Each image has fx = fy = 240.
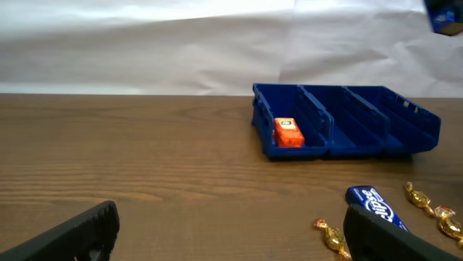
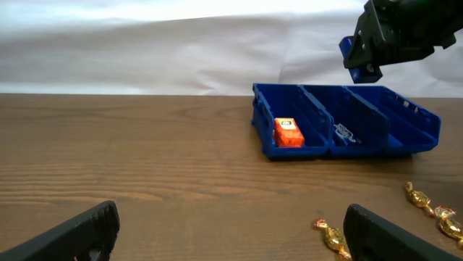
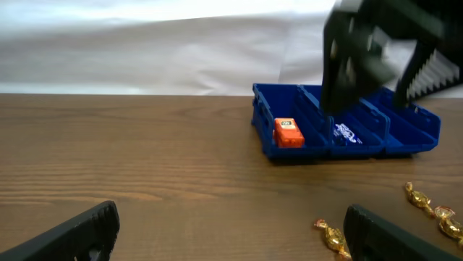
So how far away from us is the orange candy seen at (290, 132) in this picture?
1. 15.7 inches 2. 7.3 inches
1
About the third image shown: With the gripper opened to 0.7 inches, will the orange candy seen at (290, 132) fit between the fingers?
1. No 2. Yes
1
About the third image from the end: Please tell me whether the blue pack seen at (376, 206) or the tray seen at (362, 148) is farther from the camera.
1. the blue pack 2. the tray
2
